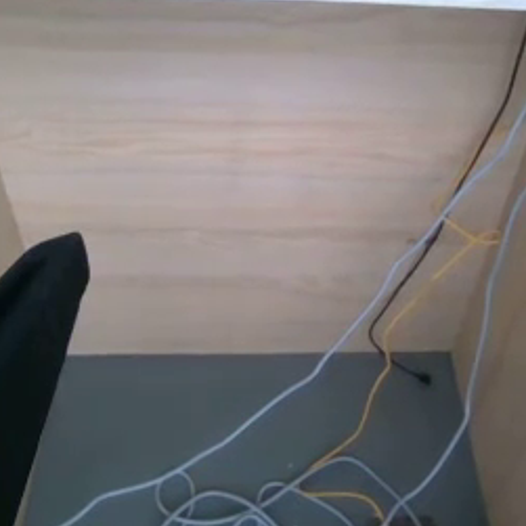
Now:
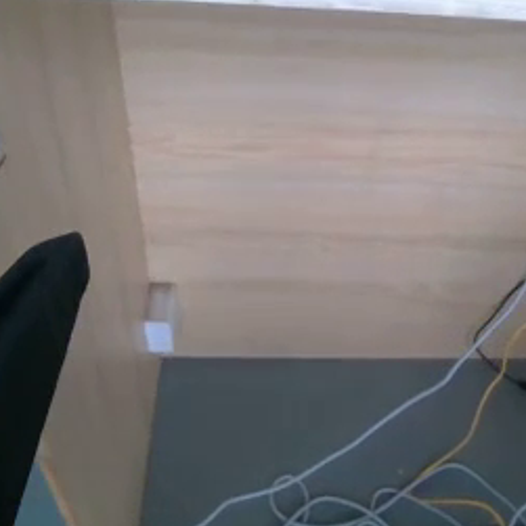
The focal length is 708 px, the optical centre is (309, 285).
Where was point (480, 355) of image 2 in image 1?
[377, 348]
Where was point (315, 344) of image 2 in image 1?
[214, 339]
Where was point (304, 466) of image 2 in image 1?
[194, 460]
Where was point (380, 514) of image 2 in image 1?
[264, 508]
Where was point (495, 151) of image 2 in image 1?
[355, 142]
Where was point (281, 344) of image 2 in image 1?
[180, 340]
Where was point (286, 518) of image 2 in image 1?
[169, 513]
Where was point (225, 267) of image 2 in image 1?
[107, 261]
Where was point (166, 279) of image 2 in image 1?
hidden
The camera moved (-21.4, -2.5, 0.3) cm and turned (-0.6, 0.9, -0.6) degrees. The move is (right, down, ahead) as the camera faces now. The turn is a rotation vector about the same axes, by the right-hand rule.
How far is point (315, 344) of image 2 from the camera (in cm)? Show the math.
Match in image 1: (214, 339)
Lens distortion: small
Corrected for the turn = (214, 339) rotated by (0.6, -0.9, 0.6) degrees = (202, 331)
Parallax in x = 202 - 315 = -113 px
Pixels from centre = 202 - 309 = -107 px
Depth = (focal length × move right - pixels from centre × move ahead) / parallax = (708 × (-21.4) - (-107) × 0.3) / (-113) = (-15151.2 - (-32.1)) / (-113) = -15119.1 / (-113) = 133.8 cm
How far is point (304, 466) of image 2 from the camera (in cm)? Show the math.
Match in image 1: (194, 460)
Lens distortion: small
Corrected for the turn = (194, 460) rotated by (0.6, -0.9, 0.6) degrees = (181, 451)
Parallax in x = 181 - 304 = -123 px
Pixels from centre = 181 - 309 = -128 px
Depth = (focal length × move right - pixels from centre × move ahead) / parallax = (708 × (-21.4) - (-128) × 0.3) / (-123) = (-15151.2 - (-38.4)) / (-123) = -15112.8 / (-123) = 122.9 cm
